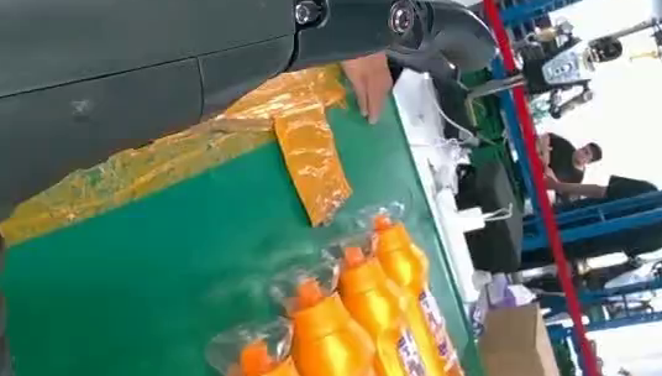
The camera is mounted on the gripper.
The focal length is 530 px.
Of pixel (x=293, y=318) and pixel (x=336, y=257), the one farther from the camera is pixel (x=336, y=257).
In camera coordinates, pixel (x=242, y=355) has a depth of 36.6 cm.
Along the camera's viewing axis, pixel (x=283, y=292) is 47.1 cm out.
Measured in 3D, the distance from pixel (x=283, y=292) to pixel (x=469, y=223) is 60.0 cm.
Pixel (x=469, y=223) has a depth from the camera of 98.8 cm.
The nearer to the camera, of pixel (x=229, y=350) and pixel (x=292, y=267), is pixel (x=229, y=350).
Measured in 3D, the distance from pixel (x=292, y=267) to pixel (x=336, y=257) is 6.3 cm.
